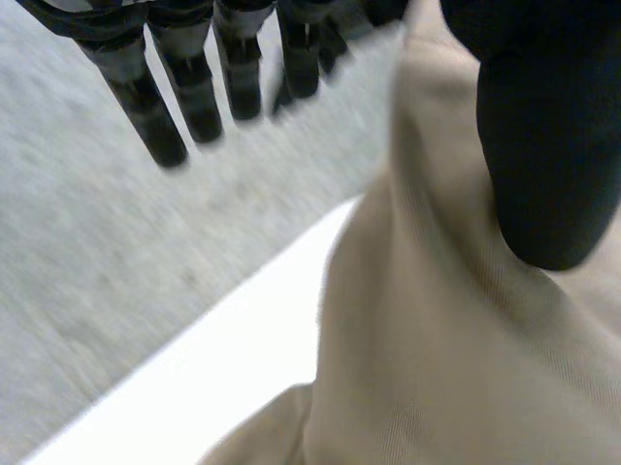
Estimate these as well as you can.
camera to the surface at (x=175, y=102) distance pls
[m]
The surface at (x=175, y=102) appears at a camera distance of 0.689 metres.
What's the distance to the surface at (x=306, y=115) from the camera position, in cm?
The distance from the camera to the surface at (x=306, y=115) is 89.6 centimetres.
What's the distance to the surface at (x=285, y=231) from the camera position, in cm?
The distance from the camera to the surface at (x=285, y=231) is 82.7 centimetres.
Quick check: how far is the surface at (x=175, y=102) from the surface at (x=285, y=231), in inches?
Between the surface at (x=175, y=102) and the surface at (x=285, y=231), the distance is 13.1 inches.
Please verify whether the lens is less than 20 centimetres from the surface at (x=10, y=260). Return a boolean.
false
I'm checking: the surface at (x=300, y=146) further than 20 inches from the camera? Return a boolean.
true
